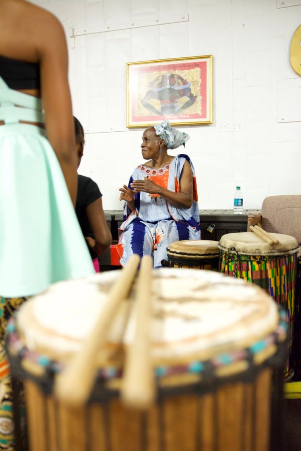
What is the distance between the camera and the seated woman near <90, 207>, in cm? The seated woman near <90, 207> sits about 231.1 centimetres away.
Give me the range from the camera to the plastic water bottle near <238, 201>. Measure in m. I'd say 3.841 metres.
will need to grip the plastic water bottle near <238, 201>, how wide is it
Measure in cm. Close to 5.4 centimetres.
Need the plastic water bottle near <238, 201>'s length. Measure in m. Roughly 0.196 metres at its longest.
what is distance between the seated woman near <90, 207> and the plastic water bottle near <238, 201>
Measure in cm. Around 176.2 centimetres.
